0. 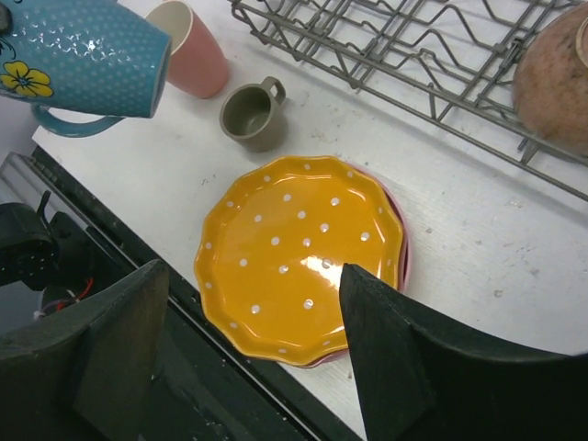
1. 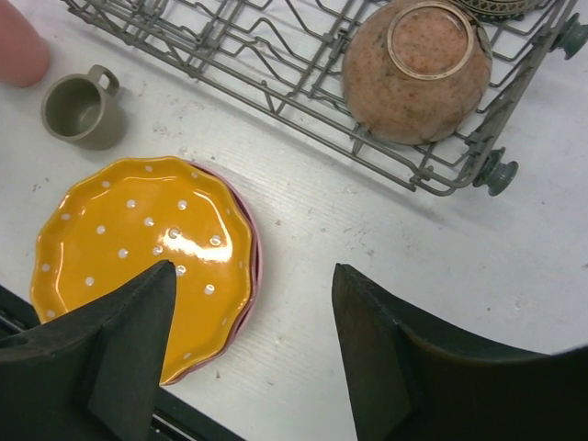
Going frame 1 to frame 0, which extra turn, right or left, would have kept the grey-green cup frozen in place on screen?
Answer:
right
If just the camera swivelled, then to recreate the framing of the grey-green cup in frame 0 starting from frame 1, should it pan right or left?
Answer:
left
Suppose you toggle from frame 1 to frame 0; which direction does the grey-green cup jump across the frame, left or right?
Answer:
right
